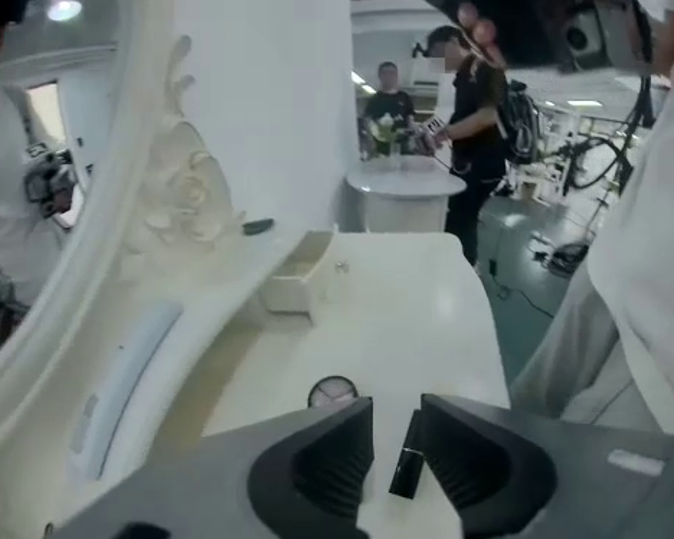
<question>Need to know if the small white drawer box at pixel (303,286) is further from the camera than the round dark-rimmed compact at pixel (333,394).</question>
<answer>Yes</answer>
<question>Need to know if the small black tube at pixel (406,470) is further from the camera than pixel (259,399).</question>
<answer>No</answer>
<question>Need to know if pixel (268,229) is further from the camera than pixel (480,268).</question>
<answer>No</answer>
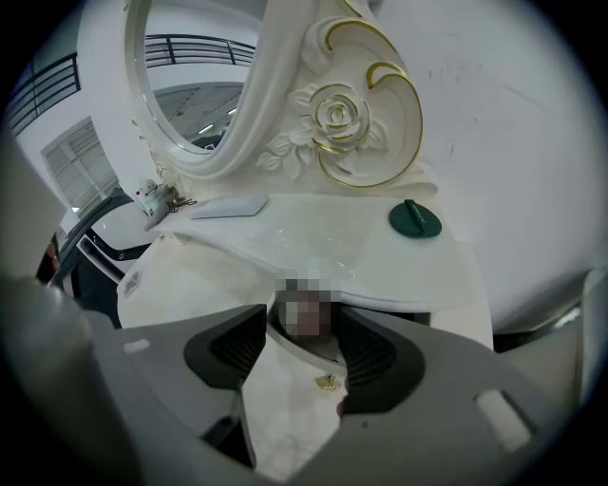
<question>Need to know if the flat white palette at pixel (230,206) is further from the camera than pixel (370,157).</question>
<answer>Yes</answer>
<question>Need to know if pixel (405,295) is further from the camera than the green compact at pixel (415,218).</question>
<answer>No</answer>
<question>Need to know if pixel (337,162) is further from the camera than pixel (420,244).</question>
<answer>Yes</answer>
